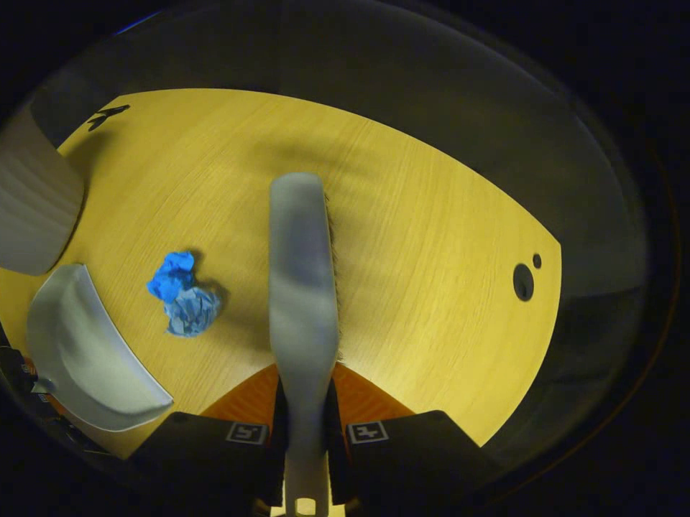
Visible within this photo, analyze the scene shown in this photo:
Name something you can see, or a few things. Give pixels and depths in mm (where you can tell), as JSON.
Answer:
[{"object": "worktop", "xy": [430, 237], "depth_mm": 236}, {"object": "blue trash", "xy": [182, 294], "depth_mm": 147}, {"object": "dustpan", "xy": [85, 352]}, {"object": "garbage bin", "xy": [24, 208]}, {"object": "broom", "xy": [304, 280]}]

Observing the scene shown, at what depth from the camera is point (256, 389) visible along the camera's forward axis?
9.4 cm

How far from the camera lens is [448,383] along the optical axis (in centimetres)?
20.0

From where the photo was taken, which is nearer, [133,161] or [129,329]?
[129,329]

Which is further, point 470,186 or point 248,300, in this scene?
point 470,186

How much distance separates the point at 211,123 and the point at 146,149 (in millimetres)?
106

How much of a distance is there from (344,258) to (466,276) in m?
0.143

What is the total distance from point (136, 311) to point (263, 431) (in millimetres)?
196

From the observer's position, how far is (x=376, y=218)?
228 millimetres

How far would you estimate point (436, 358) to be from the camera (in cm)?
20.3

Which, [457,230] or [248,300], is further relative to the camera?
[457,230]

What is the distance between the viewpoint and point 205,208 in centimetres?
19.3

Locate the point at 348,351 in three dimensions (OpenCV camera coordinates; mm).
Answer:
(6, 92, 186)

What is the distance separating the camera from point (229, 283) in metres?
0.179

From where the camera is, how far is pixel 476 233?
0.254m

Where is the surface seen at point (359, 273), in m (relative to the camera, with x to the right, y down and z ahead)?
(0.013, 0.015, 0.207)

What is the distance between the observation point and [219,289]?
0.175m

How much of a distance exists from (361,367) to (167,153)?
0.364 m
